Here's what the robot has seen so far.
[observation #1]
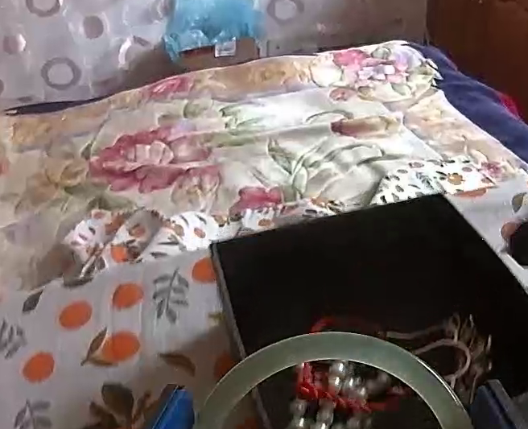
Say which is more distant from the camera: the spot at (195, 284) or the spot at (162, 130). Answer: spot at (162, 130)
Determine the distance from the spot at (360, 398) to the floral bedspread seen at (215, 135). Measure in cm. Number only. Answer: 90.8
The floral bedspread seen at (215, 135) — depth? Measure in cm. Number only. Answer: 106.7
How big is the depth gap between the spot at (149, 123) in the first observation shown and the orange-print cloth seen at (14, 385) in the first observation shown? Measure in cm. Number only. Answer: 89.9
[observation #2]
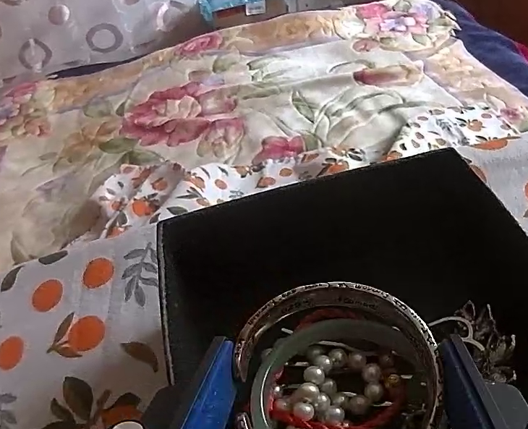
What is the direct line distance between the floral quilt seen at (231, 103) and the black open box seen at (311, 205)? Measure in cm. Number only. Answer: 79.1
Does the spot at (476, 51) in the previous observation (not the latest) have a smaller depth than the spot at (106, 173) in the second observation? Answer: Nope.
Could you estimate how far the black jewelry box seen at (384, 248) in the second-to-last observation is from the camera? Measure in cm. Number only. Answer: 25.7
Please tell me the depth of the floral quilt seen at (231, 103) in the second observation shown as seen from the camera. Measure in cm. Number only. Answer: 92.8
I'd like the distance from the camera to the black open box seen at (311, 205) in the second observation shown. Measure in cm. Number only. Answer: 17.7
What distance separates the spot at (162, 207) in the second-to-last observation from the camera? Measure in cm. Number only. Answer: 85.0
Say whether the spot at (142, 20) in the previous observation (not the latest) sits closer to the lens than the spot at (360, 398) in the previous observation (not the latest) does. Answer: Nope.
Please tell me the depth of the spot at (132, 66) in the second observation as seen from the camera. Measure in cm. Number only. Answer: 116.8
